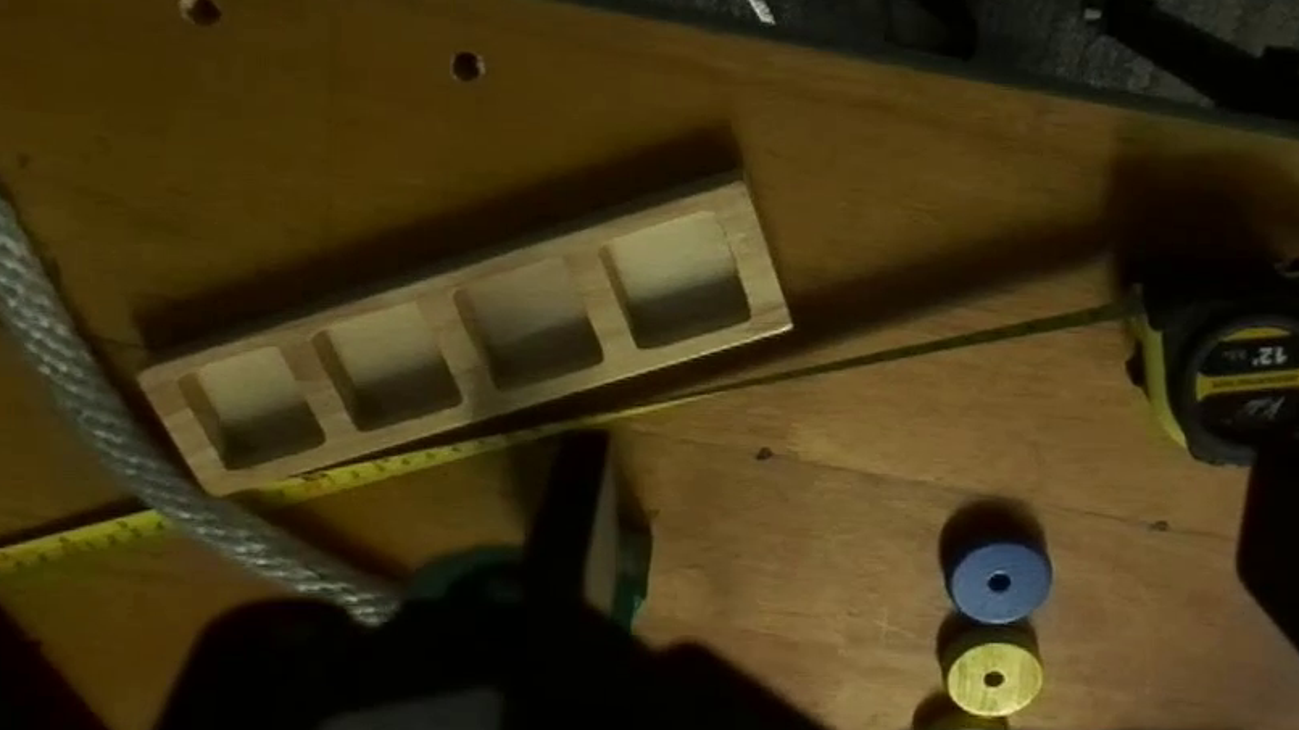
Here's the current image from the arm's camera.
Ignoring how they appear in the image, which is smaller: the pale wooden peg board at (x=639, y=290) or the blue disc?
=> the blue disc
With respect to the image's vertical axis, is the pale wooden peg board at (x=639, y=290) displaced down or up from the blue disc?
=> up
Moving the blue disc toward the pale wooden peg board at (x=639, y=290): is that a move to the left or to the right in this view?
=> left
